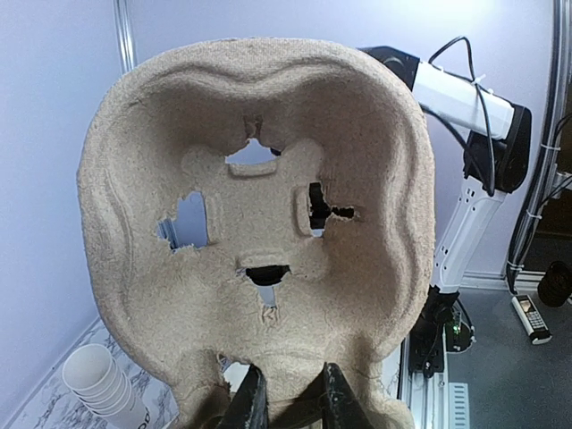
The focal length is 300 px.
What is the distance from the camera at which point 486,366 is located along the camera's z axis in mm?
455

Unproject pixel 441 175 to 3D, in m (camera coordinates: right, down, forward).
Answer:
(0.333, -0.100, 0.613)

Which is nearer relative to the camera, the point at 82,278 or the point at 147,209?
the point at 147,209

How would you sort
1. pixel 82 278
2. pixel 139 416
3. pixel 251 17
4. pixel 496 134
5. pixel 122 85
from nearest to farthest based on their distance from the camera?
pixel 122 85 → pixel 496 134 → pixel 139 416 → pixel 251 17 → pixel 82 278

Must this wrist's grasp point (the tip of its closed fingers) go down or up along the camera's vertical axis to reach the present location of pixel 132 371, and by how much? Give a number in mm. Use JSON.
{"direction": "down", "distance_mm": 258}

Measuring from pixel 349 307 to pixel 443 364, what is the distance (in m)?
0.523

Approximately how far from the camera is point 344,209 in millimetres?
108

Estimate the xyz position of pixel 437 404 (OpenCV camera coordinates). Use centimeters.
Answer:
(25.2, 31.7, 41.3)

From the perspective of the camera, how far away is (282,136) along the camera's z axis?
0.103m

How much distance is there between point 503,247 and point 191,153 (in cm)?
78.0

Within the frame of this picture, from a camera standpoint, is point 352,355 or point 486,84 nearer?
point 352,355

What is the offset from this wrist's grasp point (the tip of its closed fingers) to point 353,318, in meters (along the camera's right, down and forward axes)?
(0.020, -0.021, 0.002)

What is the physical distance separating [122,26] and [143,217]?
2.790 ft

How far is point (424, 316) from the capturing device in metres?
0.480

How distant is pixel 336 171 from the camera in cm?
10.5

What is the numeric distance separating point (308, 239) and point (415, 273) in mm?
49

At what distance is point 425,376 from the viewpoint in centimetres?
46.3

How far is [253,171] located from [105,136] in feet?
0.191

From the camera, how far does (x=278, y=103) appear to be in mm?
82

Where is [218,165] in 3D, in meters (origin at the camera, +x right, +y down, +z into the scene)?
(-0.027, -0.021, 0.110)

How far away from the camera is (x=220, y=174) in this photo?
111 millimetres

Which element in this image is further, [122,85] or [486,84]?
[486,84]

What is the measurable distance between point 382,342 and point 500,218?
69.9 cm

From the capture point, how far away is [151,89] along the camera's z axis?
0.224 feet

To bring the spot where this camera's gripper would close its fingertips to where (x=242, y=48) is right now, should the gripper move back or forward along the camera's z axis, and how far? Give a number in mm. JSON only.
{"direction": "back", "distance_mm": 25}

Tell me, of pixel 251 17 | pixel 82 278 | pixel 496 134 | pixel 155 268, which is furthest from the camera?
pixel 82 278

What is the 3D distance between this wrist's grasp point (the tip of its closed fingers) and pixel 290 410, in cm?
1.2
